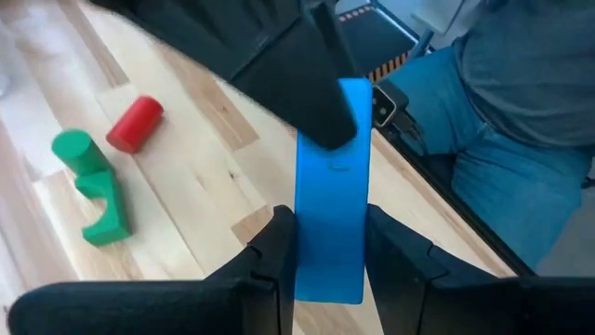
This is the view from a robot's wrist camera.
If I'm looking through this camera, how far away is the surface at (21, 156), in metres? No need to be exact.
Approximately 0.30 m.
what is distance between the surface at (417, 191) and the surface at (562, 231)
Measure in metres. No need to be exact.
About 0.55 m, straight-line.
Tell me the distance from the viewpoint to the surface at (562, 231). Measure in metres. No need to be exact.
0.67 m, roughly.
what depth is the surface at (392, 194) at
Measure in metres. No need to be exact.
I'd estimate 0.36 m.
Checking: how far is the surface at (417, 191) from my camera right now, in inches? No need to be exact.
I'd say 15 in.
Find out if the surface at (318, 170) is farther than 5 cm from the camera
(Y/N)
Y
